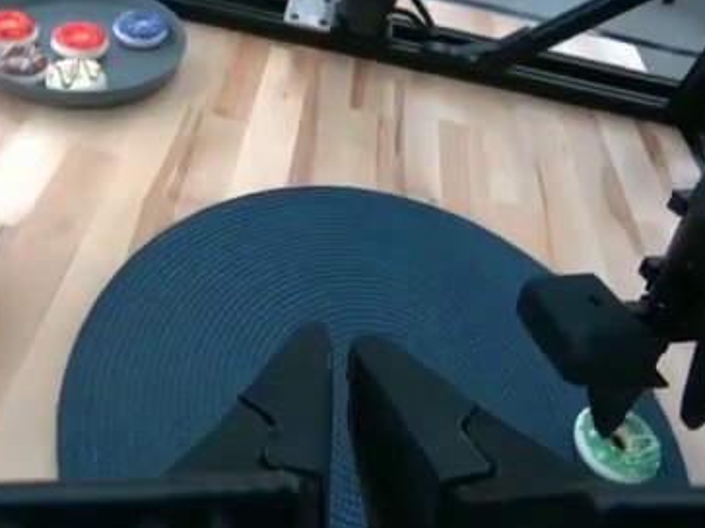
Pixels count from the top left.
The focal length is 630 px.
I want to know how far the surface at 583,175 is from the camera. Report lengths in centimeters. About 61.1 centimeters.
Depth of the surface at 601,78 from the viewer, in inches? It's about 28.4 inches away.
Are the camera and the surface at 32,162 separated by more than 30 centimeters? yes
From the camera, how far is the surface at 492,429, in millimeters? Around 71 millimeters.
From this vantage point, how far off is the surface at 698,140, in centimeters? Approximately 69.8 centimeters.
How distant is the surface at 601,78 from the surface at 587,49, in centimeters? ~8.0 centimeters
